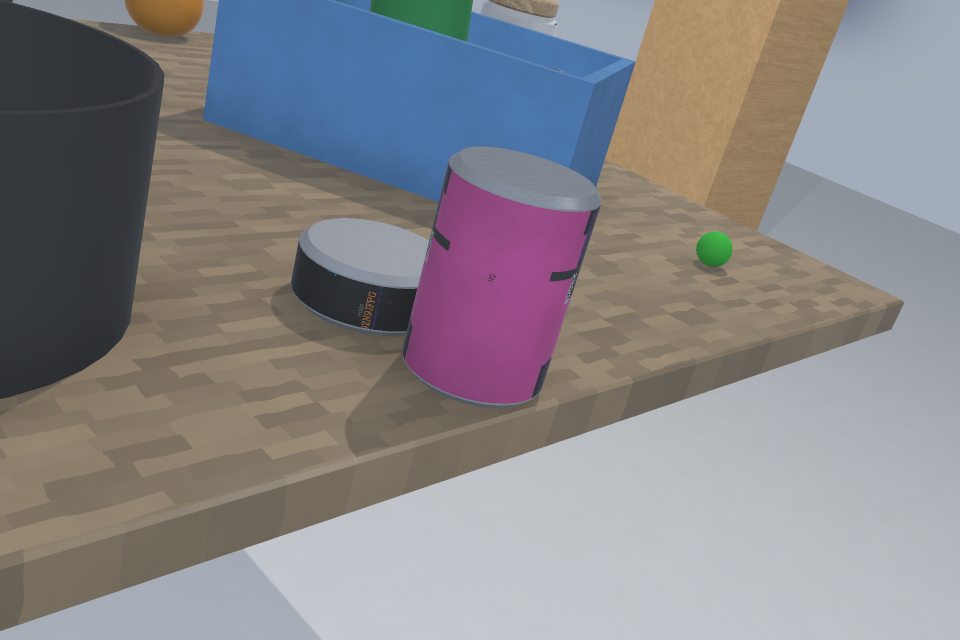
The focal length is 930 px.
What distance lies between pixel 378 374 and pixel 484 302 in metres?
0.069

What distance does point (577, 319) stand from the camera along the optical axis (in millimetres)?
581

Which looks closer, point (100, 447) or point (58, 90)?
point (100, 447)

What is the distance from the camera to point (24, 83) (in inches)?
18.43

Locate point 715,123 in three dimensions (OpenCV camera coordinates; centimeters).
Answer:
(77.1, -64.3, 305.4)

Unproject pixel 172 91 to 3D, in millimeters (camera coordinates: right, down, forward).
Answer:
(-268, -199, 813)

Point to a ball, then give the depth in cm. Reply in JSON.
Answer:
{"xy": [714, 249], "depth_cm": 73.2}

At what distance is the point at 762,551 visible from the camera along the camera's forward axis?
5.633 ft

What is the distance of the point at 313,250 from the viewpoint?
0.486m

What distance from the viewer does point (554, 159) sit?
2.246 ft

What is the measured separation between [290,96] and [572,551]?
3.472ft

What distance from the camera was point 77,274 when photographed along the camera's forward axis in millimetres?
366

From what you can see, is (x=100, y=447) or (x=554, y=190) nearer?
(x=100, y=447)

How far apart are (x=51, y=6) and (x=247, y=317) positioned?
442.5 cm

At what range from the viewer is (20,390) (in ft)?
1.205

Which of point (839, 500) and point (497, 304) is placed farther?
point (839, 500)

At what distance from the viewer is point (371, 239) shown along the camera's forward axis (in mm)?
516

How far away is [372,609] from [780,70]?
239.6cm
